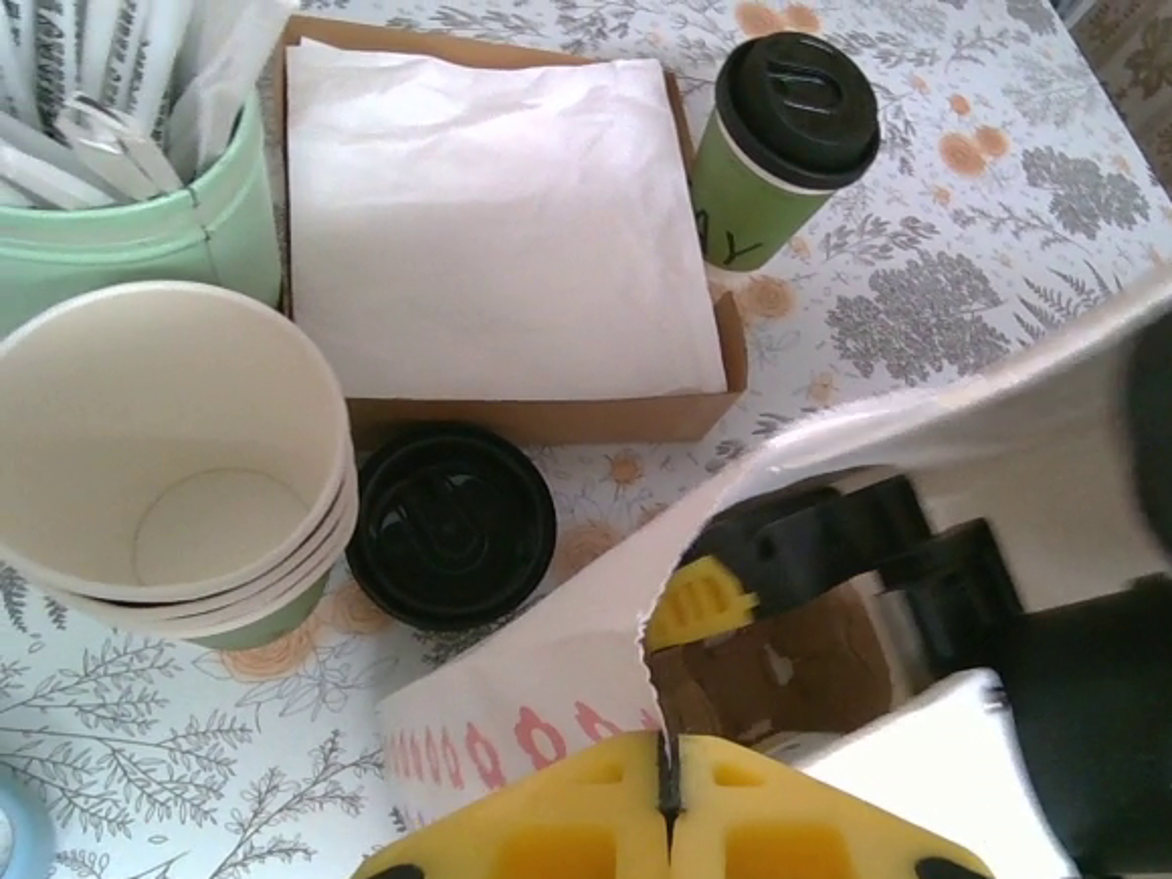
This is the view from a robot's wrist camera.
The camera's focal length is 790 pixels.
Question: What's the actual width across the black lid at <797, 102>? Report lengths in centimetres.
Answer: 9 centimetres

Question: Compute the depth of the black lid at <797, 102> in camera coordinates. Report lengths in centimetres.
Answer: 37 centimetres

